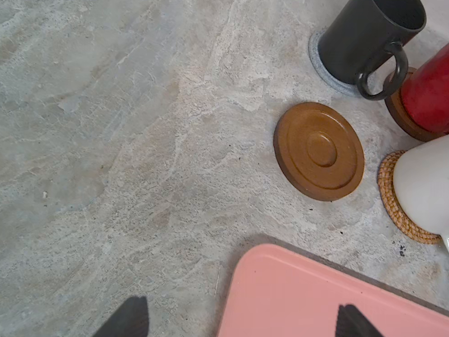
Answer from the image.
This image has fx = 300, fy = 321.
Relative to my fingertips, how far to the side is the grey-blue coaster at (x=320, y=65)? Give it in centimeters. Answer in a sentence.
The horizontal offset in the image from the tool tip to the grey-blue coaster at (x=320, y=65) is 10.9 cm to the right.

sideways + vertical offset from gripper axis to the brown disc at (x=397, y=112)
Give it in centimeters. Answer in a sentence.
The sideways and vertical offset from the gripper's axis to the brown disc at (x=397, y=112) is 21.5 cm to the right and 6.8 cm down.

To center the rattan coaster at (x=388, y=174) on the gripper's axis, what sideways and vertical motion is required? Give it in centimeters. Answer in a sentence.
In the end effector's frame, pointing the fingers straight at the rattan coaster at (x=388, y=174) calls for a shift of 18.1 cm to the right and 11.5 cm down.

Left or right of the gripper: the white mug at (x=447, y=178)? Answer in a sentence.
From the hand's current position, the white mug at (x=447, y=178) is to the right.

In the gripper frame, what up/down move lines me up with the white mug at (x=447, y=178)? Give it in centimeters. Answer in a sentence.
The up/down offset of the white mug at (x=447, y=178) from the tool axis, in the gripper's frame, is 7.9 cm down.

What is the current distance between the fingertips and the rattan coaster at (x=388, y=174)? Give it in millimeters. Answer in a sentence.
The straight-line distance between the gripper tips and the rattan coaster at (x=388, y=174) is 326 mm.

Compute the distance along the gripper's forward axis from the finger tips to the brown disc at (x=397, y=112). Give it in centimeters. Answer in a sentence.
Moving straight along its axis, the tool tip reaches the level of the brown disc at (x=397, y=112) after 31.6 cm.

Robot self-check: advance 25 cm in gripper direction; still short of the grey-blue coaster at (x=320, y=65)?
yes

